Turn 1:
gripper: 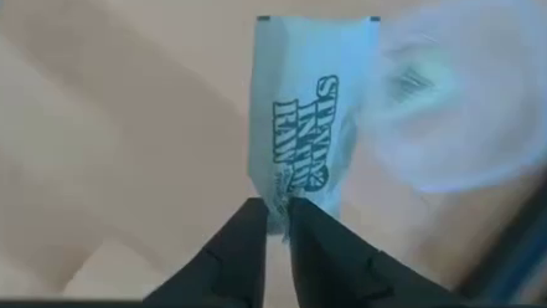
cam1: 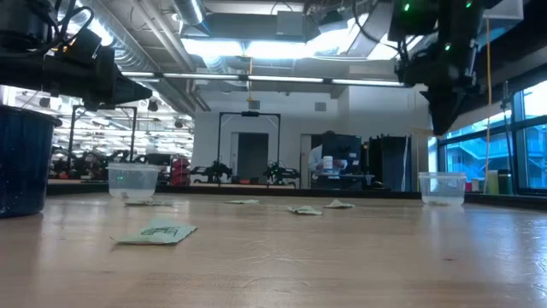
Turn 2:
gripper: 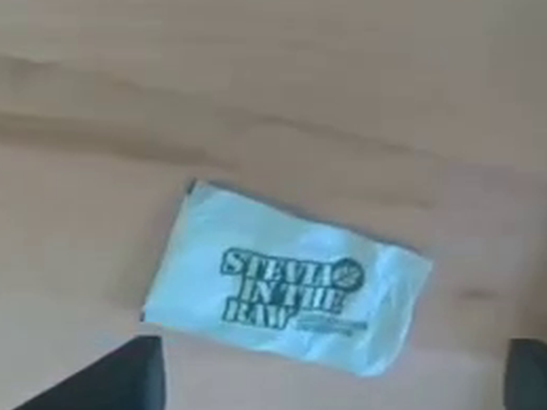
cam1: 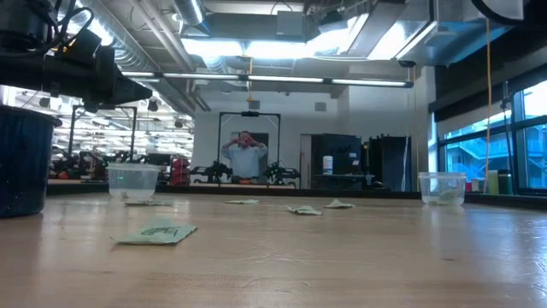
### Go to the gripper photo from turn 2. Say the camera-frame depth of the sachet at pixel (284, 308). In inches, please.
5.8

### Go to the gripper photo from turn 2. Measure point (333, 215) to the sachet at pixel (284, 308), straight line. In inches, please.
0.9

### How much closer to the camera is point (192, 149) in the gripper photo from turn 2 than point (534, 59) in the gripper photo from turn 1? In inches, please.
4.2

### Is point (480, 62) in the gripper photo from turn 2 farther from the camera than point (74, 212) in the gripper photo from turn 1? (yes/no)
No

